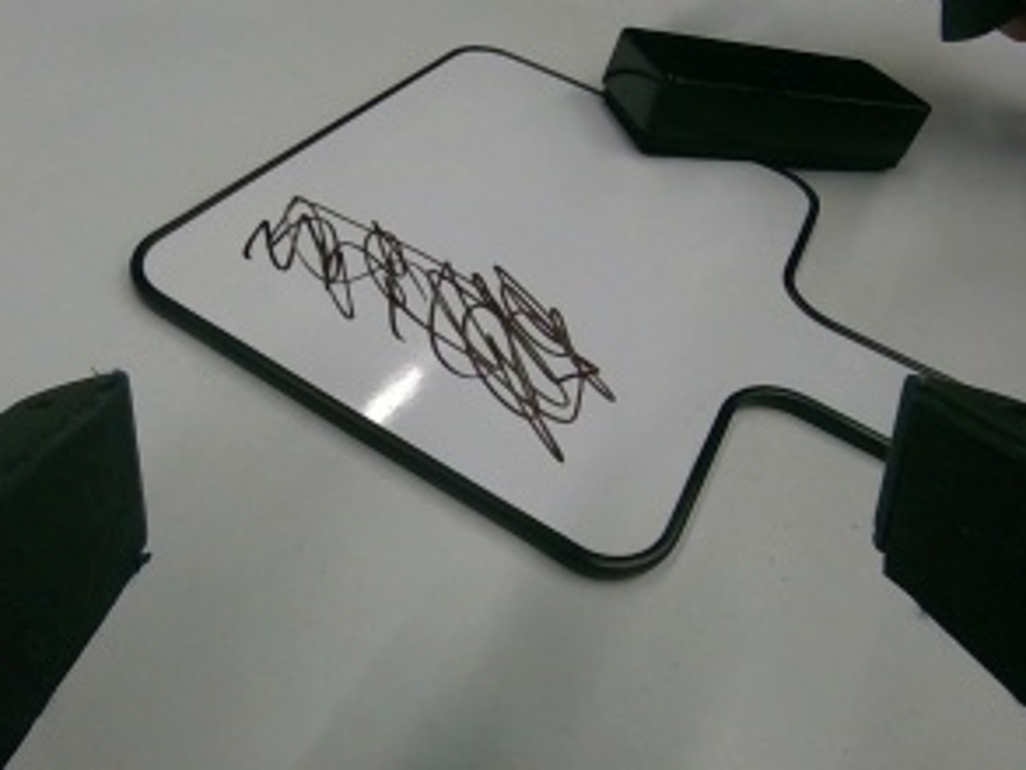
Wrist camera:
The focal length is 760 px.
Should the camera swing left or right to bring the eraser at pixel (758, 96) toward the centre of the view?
right
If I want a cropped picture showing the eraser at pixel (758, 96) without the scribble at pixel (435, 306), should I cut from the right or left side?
left
